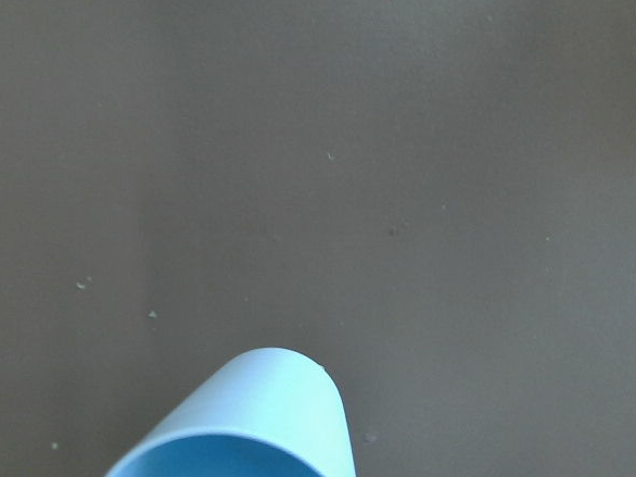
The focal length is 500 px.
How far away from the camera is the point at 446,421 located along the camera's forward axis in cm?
22.6

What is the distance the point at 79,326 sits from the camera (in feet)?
0.76

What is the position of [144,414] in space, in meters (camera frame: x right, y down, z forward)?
(-0.081, 0.082, 0.233)

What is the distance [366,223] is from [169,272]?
0.09m

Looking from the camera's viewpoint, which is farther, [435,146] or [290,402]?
[435,146]

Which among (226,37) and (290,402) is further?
(226,37)

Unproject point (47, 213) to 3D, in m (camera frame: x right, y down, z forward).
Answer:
(-0.126, -0.012, 0.232)

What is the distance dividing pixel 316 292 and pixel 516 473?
120mm

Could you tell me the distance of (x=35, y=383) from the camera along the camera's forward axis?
235 millimetres

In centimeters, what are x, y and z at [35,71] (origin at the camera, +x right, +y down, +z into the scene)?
(-13.1, -7.8, 23.1)

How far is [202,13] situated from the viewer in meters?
0.23

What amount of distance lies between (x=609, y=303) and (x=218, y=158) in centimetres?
18.5

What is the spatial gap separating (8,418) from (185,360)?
0.09m

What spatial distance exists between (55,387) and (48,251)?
2.52 inches

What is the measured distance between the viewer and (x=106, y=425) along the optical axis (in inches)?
9.19

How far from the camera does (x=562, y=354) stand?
223 mm

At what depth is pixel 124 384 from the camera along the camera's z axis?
9.16 inches

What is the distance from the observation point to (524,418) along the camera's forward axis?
8.83 inches

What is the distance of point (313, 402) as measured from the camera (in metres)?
0.19

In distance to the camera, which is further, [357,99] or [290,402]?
[357,99]

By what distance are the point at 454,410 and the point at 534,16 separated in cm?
17.7
